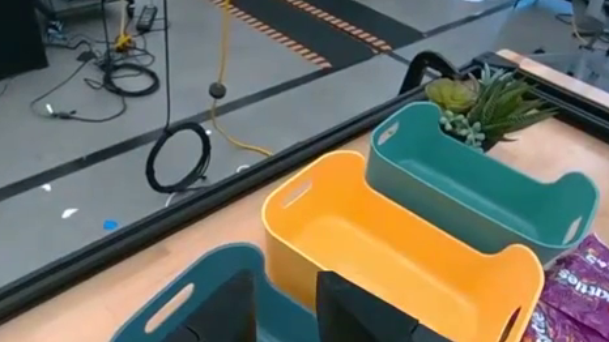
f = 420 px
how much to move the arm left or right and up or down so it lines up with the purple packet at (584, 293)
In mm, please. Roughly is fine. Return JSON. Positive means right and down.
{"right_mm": 300, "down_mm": 144}

